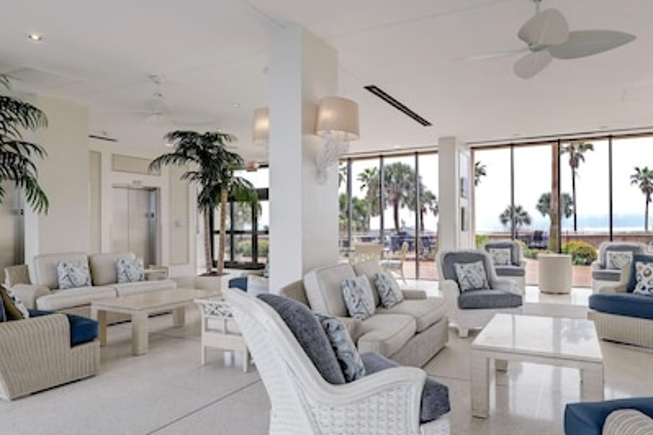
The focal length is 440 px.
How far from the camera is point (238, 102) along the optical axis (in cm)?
615

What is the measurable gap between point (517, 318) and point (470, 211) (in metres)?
5.93

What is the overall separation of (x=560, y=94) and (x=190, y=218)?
8127 mm

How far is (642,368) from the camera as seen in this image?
11.5ft

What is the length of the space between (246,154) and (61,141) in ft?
15.6

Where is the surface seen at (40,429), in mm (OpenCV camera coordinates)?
(-1757, 1316, 2865)

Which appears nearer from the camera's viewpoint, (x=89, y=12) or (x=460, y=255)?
(x=89, y=12)

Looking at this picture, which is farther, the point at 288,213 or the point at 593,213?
the point at 593,213

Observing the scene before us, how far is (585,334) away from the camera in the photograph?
298cm

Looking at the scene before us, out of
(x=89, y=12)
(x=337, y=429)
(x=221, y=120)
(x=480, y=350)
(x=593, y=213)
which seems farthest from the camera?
(x=593, y=213)

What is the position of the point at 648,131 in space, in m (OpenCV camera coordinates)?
(5.85, -1.56, 7.50)

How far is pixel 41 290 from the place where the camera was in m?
5.35

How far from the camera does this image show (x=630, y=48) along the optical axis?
4025 millimetres

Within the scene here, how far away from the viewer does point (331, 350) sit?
206 centimetres

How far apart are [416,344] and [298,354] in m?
2.06

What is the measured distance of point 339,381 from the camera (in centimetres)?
199

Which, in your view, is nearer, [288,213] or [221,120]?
[288,213]

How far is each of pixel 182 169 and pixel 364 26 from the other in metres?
7.38

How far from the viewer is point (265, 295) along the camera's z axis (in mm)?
2225

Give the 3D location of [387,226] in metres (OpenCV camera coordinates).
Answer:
(1.60, 0.23, 11.18)

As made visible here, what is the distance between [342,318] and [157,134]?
6.10m

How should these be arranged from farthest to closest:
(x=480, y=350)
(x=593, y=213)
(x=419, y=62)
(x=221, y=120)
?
(x=593, y=213)
(x=221, y=120)
(x=419, y=62)
(x=480, y=350)

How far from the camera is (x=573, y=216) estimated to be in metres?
9.03
